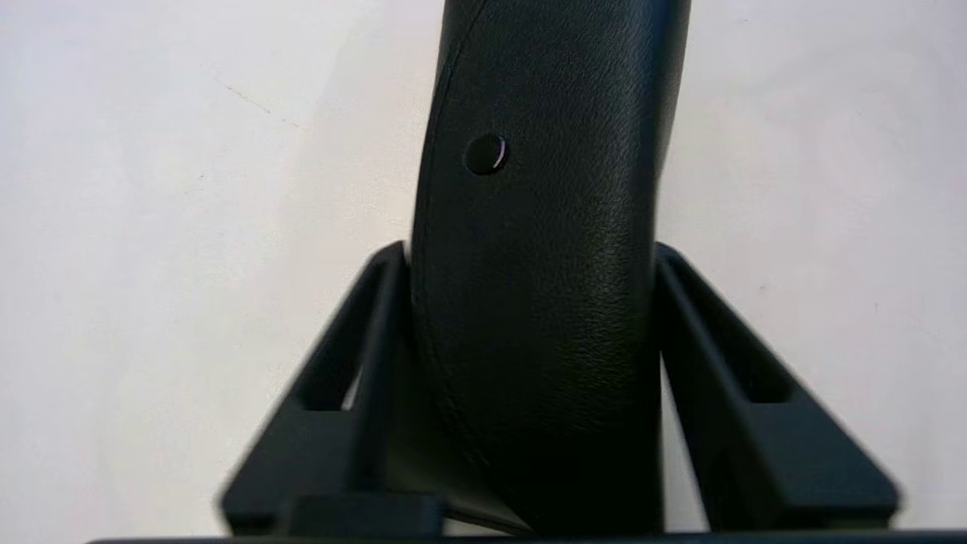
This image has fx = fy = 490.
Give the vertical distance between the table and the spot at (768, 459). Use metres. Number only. 0.065
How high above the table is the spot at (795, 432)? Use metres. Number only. 0.062
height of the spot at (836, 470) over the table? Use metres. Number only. 0.067
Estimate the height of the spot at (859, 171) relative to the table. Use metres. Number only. 0.000
